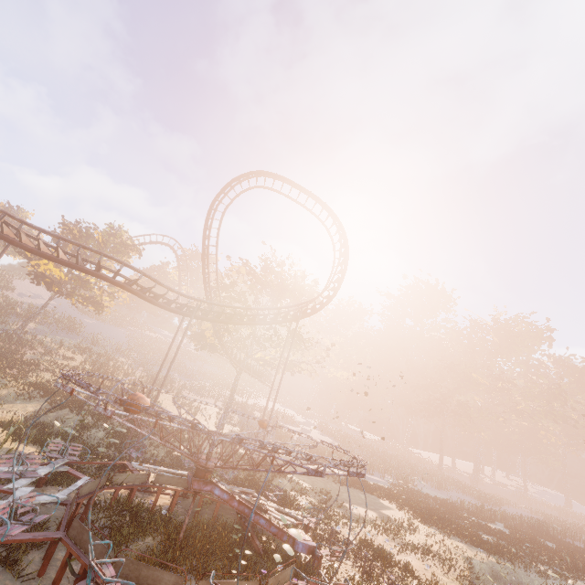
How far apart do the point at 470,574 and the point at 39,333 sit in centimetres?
4625

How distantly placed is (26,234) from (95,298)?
1990 cm

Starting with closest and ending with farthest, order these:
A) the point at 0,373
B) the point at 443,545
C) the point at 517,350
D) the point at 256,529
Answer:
1. the point at 256,529
2. the point at 443,545
3. the point at 0,373
4. the point at 517,350

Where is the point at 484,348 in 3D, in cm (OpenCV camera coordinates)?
(4284, 1252, 6512)

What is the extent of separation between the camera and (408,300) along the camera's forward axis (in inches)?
2781

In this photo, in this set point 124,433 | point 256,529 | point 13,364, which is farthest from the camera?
point 13,364

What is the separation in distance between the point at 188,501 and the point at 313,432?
35.7 metres

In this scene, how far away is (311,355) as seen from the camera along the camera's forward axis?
35625 millimetres

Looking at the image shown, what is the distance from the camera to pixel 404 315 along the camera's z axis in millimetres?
71312

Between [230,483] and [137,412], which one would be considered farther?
[230,483]

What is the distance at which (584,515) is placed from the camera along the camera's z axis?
58531mm

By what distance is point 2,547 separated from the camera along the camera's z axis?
7656 mm

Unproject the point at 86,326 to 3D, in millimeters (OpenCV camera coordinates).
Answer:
(-34177, 5684, 48500)

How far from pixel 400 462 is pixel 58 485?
5036cm

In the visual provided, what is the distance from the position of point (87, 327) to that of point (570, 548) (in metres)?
63.9

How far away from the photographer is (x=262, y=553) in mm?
10094

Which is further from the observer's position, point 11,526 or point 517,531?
point 517,531

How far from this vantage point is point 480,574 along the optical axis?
557 inches

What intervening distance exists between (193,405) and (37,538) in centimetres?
2825

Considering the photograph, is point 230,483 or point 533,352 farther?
point 533,352

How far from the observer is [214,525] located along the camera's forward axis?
10.9 m

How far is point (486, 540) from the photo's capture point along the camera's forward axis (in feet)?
59.9

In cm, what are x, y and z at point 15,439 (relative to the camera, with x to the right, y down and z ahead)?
(-1380, 732, 1460)
